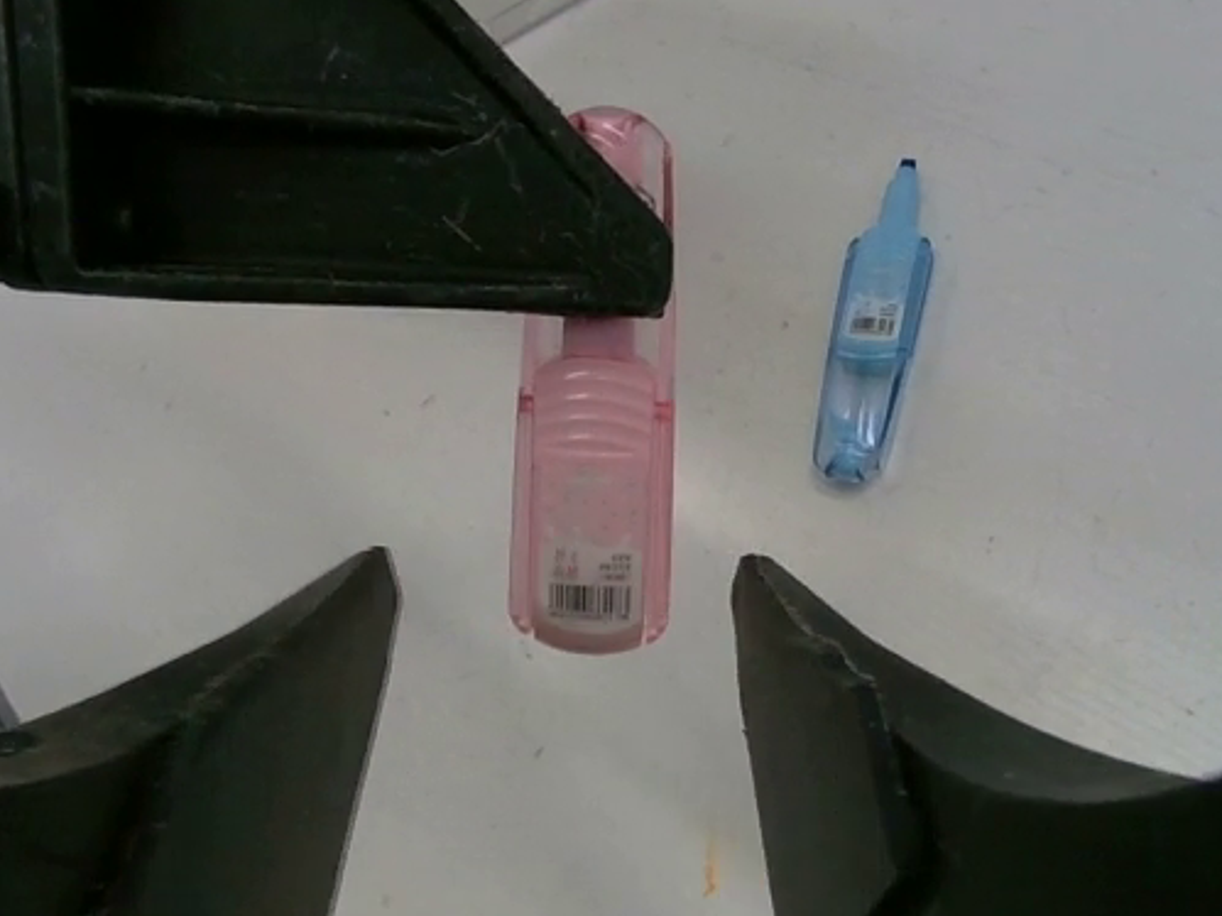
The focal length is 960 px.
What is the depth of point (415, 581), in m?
0.337
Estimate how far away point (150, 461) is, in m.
0.422
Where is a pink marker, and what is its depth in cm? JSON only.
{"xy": [593, 415], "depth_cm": 14.5}
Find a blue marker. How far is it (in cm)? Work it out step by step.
Pixel: (887, 268)
Edges: (836, 313), (917, 331)
Span in the image = √((917 − 836)² + (331 − 313)²) = 83 px
Actual span ≈ 2.5 cm
Depth = focal length × actual span ÷ span in the image = 960 × 2.5 ÷ 83 = 28.9 cm
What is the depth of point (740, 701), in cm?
26.3
